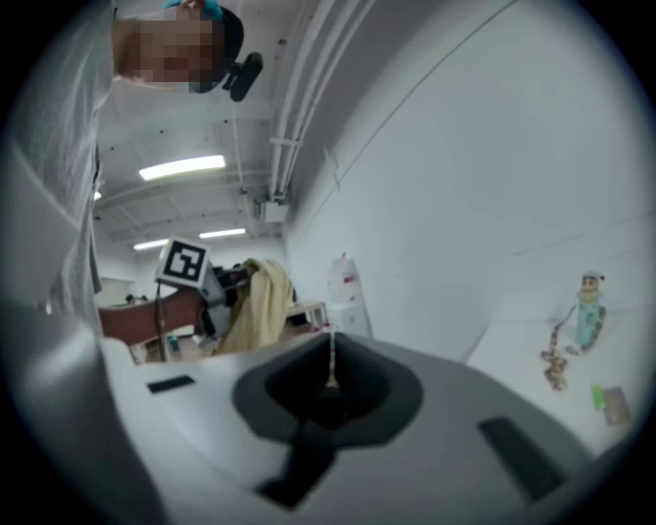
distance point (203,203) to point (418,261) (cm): 443.1
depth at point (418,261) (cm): 90.1
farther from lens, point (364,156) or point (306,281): point (306,281)
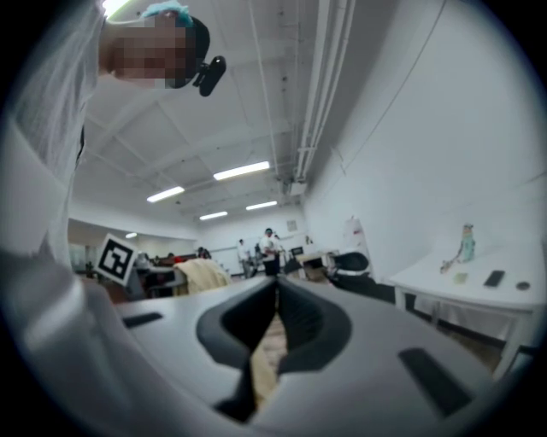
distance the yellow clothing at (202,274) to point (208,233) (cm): 696.4
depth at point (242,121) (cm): 227.8
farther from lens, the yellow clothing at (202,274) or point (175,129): point (175,129)
